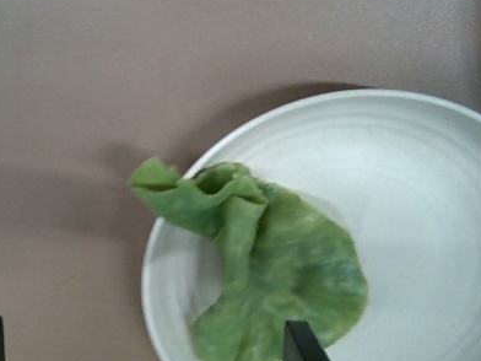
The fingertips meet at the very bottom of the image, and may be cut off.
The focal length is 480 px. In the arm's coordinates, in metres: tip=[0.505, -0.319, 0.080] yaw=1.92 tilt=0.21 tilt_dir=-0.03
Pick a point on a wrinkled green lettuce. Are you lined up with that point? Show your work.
Wrinkled green lettuce: at (291, 268)
Where the gripper would land: (163, 255)
Gap right in the image ≈ 0.062 m
Gap up in the image ≈ -0.011 m
Image right, in the arm's axes = (cos(yaw), sin(yaw)) = (cos(1.92), sin(1.92)) = (-0.342, 0.940)
Image up, in the arm's axes = (-sin(yaw), cos(yaw)) = (-0.940, -0.342)
Move = gap right × image right + gap up × image up = 0.062 × (-0.342, 0.940) + (-0.011) × (-0.940, -0.342) = (-0.011, 0.062) m
Target = tip + move = (0.505, -0.319) + (-0.011, 0.062) = (0.494, -0.257) m
Length of the move = √((-0.011)² + 0.062²) = 0.063 m
Lined up (within 0.02 m)? 0.063 ≥ 0.02, so no
